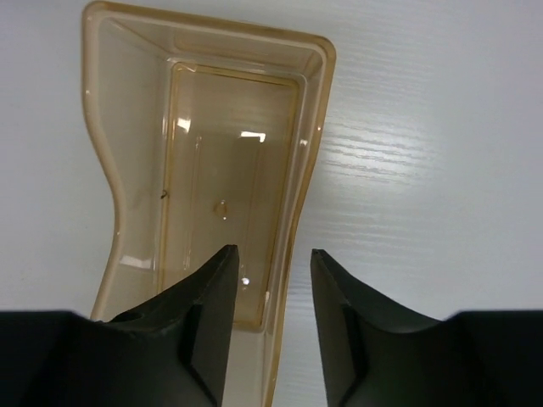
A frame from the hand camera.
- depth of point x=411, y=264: 19.1 cm.
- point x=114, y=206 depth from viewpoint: 18.5 cm.
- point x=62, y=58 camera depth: 16.5 cm.
